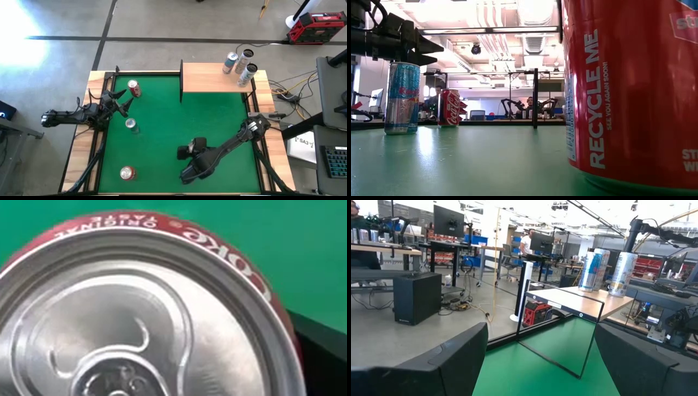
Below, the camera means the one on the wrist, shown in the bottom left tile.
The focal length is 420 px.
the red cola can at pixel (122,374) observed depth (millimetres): 82
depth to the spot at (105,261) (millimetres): 84
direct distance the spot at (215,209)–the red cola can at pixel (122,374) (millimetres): 170
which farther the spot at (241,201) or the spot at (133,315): spot at (241,201)
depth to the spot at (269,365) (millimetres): 87
